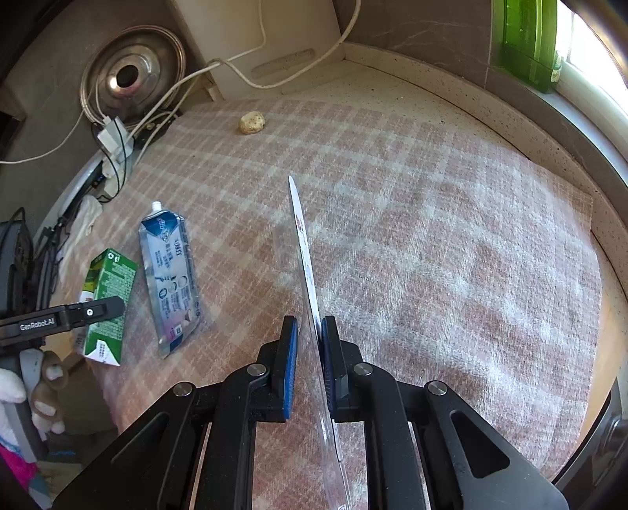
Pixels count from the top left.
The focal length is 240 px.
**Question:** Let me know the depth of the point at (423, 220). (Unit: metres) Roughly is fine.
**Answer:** I'd say 0.16 metres.

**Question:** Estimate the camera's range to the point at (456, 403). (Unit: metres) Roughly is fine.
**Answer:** I'd say 0.05 metres.

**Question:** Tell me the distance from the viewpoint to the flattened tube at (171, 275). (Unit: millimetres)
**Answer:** About 202 millimetres.

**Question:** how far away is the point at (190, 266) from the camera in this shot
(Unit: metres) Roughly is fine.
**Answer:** Maybe 0.20 metres.

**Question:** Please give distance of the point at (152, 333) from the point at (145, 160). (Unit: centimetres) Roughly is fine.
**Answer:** About 33 centimetres, straight-line.

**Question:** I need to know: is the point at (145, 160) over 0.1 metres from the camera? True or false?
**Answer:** true

